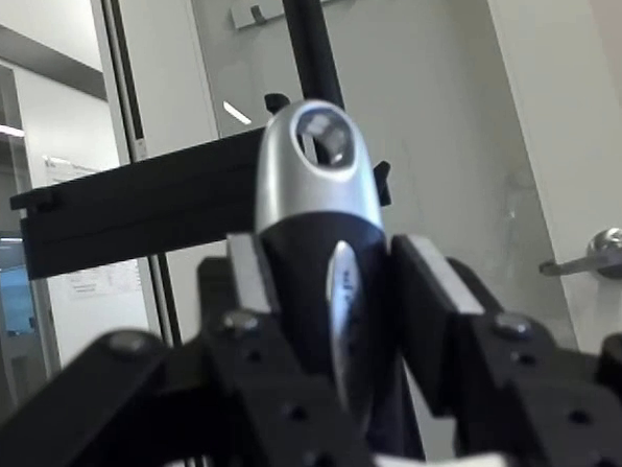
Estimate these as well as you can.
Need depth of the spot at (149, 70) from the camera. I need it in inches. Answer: 59.8 in
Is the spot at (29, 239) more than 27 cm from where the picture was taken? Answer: yes
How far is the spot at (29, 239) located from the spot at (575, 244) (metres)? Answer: 1.186 m
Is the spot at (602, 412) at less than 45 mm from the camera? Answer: no
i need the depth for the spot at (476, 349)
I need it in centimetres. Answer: 13.3 cm
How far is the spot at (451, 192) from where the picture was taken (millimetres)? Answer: 1665 mm
